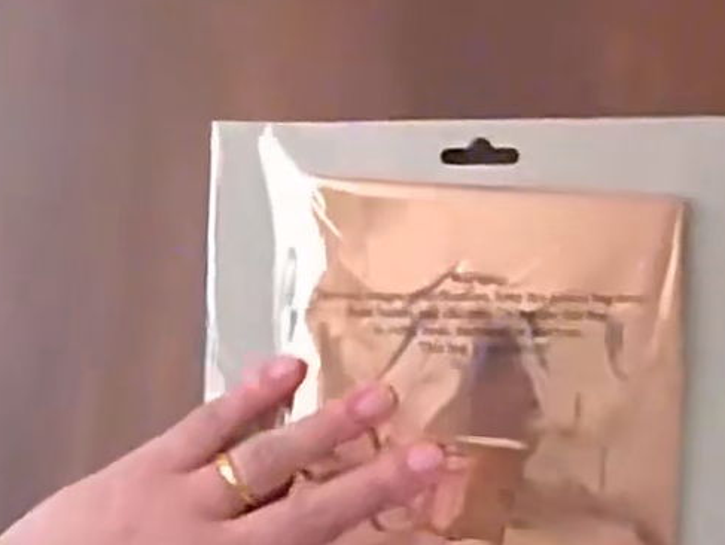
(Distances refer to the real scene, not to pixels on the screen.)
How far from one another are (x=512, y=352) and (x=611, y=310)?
1.46 inches

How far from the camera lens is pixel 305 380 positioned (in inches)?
13.48

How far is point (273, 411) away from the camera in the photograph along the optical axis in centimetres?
33.5

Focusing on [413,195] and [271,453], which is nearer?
[271,453]

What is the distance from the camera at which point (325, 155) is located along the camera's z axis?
1.154 feet

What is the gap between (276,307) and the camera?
34.5cm

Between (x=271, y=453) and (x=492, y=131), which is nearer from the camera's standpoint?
(x=271, y=453)

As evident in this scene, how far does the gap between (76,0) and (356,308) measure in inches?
6.05

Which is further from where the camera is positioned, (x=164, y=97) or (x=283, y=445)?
(x=164, y=97)

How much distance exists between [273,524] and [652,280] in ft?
0.50

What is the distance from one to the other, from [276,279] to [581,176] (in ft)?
0.37

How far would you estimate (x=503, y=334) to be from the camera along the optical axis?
1.109 feet

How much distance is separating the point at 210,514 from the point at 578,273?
0.15 meters

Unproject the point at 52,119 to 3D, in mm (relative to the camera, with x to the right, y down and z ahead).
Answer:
(-111, -55, 362)

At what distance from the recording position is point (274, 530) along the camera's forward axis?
30.6 centimetres

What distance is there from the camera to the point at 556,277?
339 mm

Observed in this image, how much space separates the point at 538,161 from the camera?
348mm

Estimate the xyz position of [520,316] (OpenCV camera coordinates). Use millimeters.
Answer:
(55, 15, 338)

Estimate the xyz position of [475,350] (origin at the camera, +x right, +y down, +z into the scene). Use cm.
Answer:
(4.0, 2.7, 33.8)

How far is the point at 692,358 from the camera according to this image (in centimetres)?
33.9

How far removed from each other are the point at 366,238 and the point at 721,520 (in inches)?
6.29
